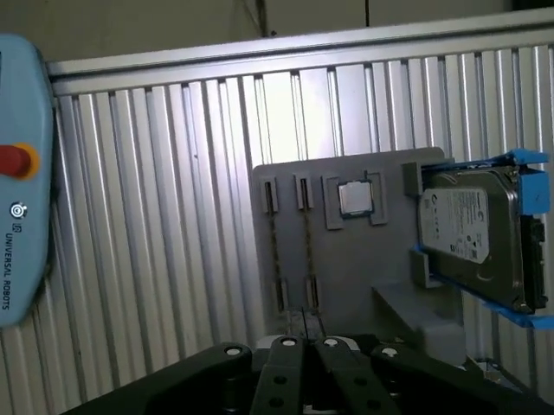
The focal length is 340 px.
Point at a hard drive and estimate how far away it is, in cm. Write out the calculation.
Pixel: (481, 233)
Edges: (481, 296), (484, 162)
Apparent size = √((484 − 481)² + (296 − 162)²) = 134 px
Real size ≈ 10.4 cm
Distance from the camera = focal length × real size / apparent size = 340 × 10.4 / 134 = 26.4 cm
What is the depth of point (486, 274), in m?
0.26
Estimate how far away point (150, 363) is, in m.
0.39
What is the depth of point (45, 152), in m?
0.34
